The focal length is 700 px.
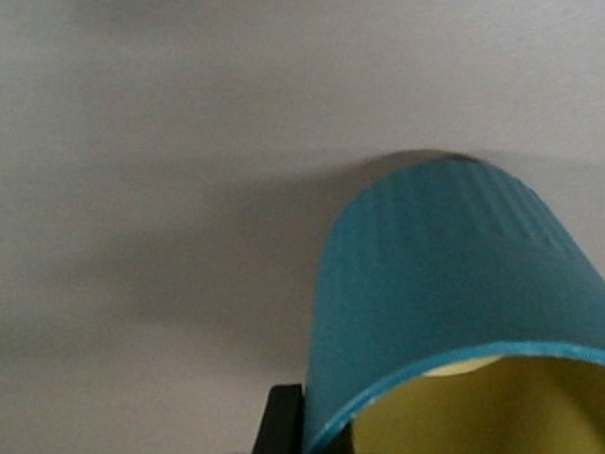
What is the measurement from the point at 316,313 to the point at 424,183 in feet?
0.153

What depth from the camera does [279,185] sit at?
0.208 meters

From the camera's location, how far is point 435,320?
0.399 ft

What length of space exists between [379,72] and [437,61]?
16 mm

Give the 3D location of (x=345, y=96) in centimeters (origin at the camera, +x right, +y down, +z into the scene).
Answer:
(1.2, -3.7, 19.4)

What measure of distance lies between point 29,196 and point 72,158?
0.064 ft

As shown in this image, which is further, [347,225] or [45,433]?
[45,433]

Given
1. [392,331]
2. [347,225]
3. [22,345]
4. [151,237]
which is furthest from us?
[22,345]

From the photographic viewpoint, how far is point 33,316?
0.236 m

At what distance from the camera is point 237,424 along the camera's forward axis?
0.246 m

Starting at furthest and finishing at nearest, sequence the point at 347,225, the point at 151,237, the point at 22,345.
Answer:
the point at 22,345, the point at 151,237, the point at 347,225

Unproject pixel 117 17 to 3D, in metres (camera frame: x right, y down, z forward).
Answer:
(-0.051, -0.058, 0.192)

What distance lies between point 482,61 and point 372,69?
0.030 metres

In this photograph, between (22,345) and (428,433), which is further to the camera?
(22,345)

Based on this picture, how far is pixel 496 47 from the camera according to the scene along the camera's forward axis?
184 mm

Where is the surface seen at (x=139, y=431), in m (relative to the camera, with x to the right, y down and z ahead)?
(-0.056, 0.070, 0.251)

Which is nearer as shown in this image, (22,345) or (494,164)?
(494,164)

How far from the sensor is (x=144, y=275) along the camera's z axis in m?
0.225

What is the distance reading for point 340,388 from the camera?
0.126m

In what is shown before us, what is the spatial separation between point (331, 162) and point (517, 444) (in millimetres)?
94

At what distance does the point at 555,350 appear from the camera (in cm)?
11.0

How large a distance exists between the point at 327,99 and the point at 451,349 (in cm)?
10.1

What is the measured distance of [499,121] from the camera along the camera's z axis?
7.57 inches
